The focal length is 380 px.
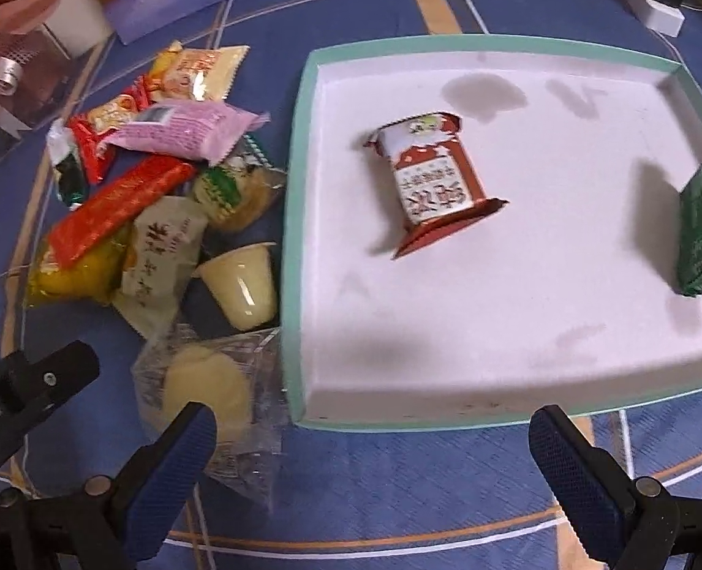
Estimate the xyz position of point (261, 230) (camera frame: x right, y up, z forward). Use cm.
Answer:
(-5.4, 3.3, 22.0)

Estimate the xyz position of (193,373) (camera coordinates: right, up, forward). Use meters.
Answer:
(-0.078, -0.043, 0.170)

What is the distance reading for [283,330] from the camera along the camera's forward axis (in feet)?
0.554

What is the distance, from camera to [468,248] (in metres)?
0.190

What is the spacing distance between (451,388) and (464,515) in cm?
6.6

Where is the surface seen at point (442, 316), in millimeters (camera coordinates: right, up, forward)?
(45, -16, 183)

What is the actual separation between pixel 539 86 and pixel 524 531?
27.5cm

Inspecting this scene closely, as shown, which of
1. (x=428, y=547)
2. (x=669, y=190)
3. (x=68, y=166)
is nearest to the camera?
(x=428, y=547)

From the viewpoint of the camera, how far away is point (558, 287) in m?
0.174

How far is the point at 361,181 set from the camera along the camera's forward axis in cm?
21.4

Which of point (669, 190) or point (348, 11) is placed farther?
point (348, 11)

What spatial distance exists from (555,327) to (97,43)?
676 millimetres

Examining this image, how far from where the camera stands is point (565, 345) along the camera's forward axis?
166mm

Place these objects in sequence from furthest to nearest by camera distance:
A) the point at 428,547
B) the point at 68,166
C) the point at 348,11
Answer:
the point at 348,11
the point at 68,166
the point at 428,547

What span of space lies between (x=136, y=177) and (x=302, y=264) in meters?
0.148

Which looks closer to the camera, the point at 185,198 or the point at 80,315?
the point at 185,198

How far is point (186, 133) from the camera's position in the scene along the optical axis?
8.13 inches

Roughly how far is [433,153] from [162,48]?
1.169 feet

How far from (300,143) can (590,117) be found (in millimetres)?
193

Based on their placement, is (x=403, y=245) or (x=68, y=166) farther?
(x=68, y=166)

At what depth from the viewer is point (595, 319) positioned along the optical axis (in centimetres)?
16.5

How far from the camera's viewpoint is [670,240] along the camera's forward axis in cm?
16.6

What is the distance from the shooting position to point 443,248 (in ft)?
0.632
